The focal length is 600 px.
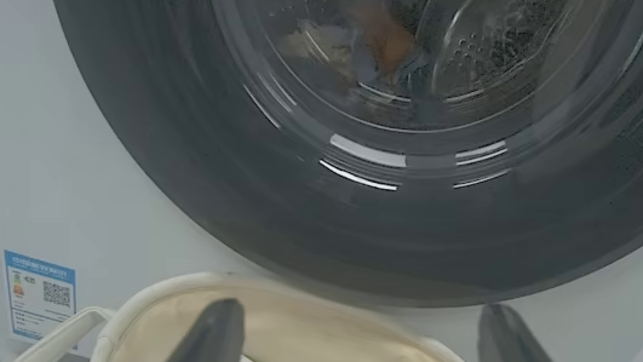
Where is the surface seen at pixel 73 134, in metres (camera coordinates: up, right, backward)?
(0.035, -0.200, -0.506)

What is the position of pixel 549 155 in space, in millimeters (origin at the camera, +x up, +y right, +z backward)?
(19, 169, -440)

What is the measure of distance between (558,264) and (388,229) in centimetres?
13.5

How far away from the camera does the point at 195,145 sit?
1.472 feet

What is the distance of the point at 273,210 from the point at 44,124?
0.199 metres

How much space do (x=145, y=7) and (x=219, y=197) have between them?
0.140 meters

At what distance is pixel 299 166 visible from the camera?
1.534 feet

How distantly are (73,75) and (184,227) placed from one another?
0.148 meters

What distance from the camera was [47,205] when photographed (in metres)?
0.546

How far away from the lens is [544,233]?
440 millimetres

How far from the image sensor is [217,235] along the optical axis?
0.484 metres

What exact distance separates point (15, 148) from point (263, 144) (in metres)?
0.218

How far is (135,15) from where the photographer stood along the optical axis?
41.3 cm

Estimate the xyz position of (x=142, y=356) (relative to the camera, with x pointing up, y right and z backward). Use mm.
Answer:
(-138, -141, -467)

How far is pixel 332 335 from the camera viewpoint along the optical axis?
543 mm

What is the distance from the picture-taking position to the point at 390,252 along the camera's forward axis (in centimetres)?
46.8

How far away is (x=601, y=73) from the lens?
1.396 feet

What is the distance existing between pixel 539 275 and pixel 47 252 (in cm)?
44.4
